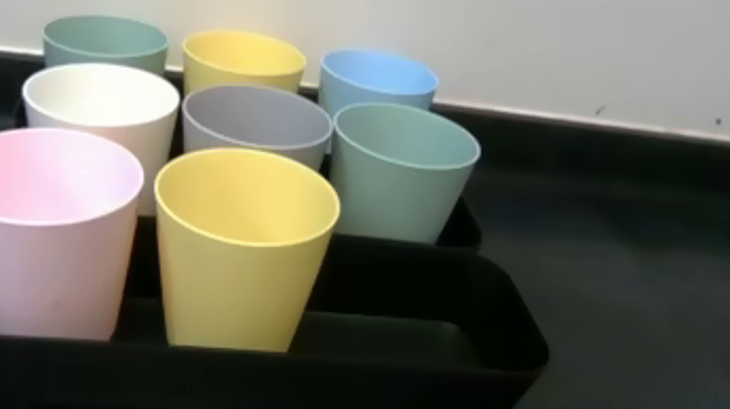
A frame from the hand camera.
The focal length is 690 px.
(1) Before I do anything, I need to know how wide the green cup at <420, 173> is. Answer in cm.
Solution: 6.5
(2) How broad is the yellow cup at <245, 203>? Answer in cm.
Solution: 6.3
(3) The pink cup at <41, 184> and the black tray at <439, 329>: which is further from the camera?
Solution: black tray
